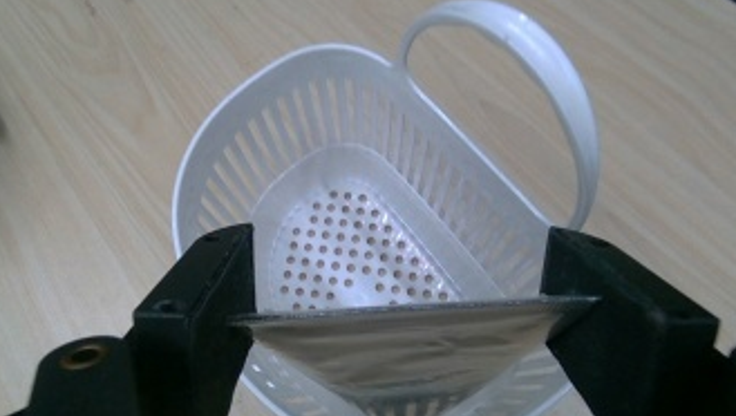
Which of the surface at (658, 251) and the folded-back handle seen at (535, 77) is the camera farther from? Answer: The surface at (658, 251).
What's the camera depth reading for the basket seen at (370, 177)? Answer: 276 mm.
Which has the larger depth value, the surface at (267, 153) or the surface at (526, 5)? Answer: The surface at (526, 5).
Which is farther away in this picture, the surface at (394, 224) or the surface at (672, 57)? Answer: The surface at (672, 57).
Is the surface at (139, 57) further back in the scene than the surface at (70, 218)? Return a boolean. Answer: True
